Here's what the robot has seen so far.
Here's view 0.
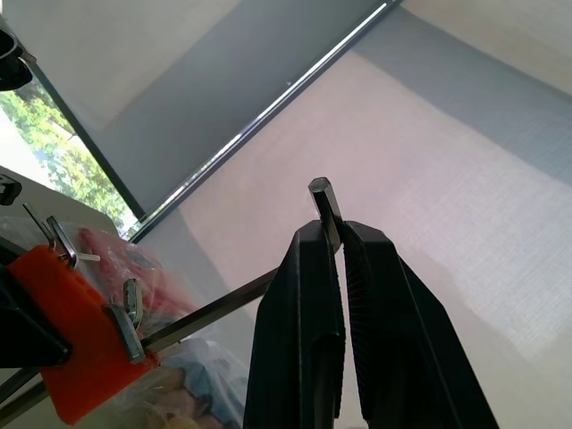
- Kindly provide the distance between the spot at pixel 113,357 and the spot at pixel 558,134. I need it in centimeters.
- 73.6 cm
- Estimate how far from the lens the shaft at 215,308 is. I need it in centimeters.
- 13.1 cm
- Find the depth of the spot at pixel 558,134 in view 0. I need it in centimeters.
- 59.9 cm
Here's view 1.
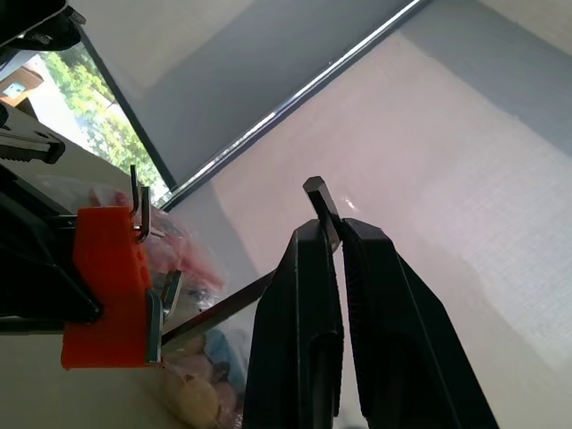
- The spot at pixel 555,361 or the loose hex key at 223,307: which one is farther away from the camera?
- The spot at pixel 555,361
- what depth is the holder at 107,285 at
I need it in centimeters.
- 12.1 cm
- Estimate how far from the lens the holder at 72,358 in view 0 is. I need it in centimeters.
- 12.8 cm
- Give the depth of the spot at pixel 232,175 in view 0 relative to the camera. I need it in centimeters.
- 86.2 cm
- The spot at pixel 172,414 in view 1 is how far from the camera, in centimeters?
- 39.4 cm
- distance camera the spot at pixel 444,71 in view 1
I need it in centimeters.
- 72.8 cm
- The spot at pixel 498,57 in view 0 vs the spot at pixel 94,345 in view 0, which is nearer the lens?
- The spot at pixel 94,345 in view 0
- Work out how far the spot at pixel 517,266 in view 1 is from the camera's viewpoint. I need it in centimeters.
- 56.7 cm
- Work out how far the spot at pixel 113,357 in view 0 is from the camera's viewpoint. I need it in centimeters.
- 12.4 cm
